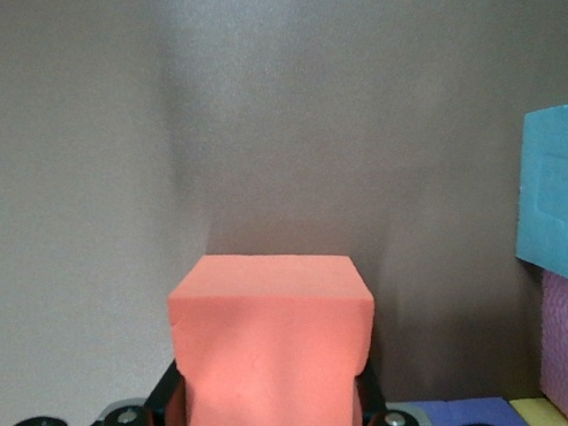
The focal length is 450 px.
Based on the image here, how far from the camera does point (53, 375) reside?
0.659 feet

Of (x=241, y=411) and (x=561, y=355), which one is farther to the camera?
(x=561, y=355)

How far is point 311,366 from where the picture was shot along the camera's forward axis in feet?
0.437

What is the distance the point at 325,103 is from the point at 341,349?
0.100 meters

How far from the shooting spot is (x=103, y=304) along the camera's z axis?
0.196 meters

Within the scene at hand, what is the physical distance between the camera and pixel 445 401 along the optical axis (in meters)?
0.197

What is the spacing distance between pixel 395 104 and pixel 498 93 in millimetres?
43

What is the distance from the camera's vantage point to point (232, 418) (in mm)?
136

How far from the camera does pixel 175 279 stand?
0.637 feet

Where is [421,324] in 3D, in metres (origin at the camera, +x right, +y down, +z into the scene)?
(0.060, 0.049, 0.193)

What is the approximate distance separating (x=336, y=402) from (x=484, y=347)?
0.308 ft

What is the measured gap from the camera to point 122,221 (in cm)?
19.2

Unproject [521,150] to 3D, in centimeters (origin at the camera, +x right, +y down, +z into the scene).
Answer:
(9.9, -2.6, 18.3)

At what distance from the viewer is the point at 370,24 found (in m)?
0.180

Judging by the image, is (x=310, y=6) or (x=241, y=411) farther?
(x=310, y=6)

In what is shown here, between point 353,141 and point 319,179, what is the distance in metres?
0.021

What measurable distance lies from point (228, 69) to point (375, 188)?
0.077m

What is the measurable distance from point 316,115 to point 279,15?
0.138 ft

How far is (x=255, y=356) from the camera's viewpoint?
0.133 metres

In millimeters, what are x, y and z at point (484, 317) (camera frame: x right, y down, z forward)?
(88, 46, 192)

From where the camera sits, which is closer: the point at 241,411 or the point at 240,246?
the point at 241,411
